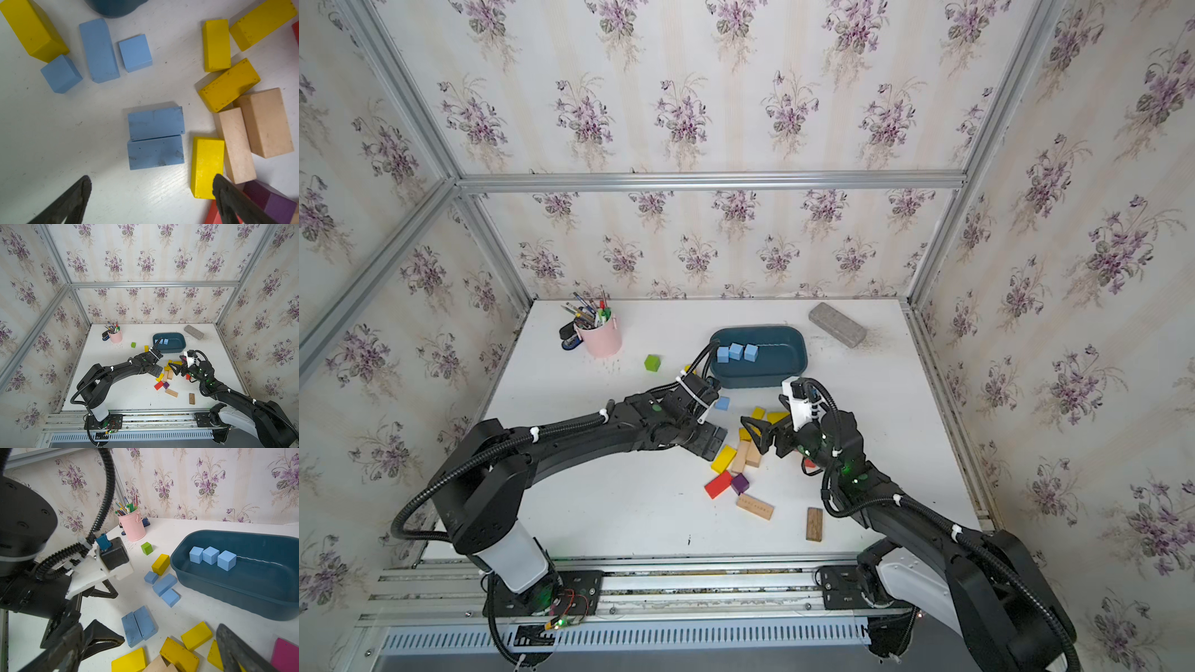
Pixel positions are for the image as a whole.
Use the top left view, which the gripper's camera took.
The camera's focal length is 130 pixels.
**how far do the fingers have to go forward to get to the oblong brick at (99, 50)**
~8.7 centimetres

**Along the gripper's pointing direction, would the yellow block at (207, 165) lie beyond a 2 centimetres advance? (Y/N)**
Y

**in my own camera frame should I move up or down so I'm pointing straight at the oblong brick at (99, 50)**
up

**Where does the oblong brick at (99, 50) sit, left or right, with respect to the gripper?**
left

